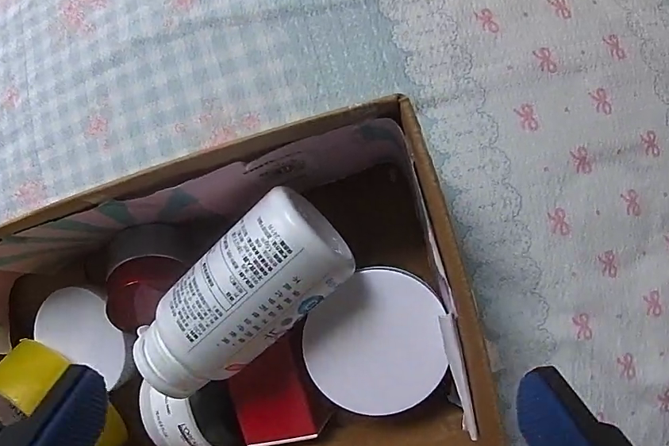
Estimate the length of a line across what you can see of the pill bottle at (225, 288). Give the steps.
True size ≈ 4.7 cm
Edge pixels: (200, 258), (272, 344)
Apparent size = √((272 - 200)² + (344 - 258)²) = 112 px
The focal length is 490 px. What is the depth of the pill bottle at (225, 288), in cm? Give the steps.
Depth = focal length × true size / apparent size = 490 × 4.7 / 112 = 20.6 cm
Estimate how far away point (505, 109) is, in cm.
24.8
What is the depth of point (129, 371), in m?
0.259
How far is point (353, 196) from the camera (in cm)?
26.3
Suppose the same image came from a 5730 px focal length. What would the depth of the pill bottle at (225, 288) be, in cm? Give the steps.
Depth = focal length × true size / apparent size = 5730 × 4.7 / 112 = 240.5 cm
